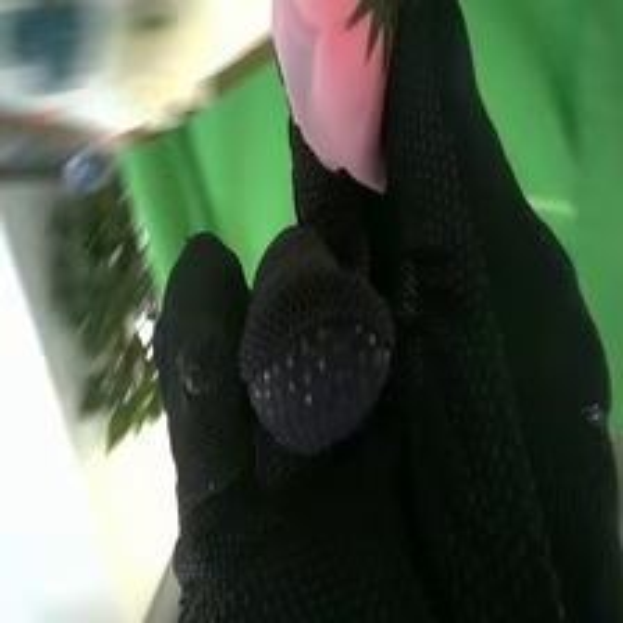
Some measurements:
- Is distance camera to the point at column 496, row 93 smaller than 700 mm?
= No
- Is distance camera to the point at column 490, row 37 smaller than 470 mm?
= No
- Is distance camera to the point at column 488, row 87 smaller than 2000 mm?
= Yes
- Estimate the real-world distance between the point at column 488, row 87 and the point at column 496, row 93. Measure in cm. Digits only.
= 3
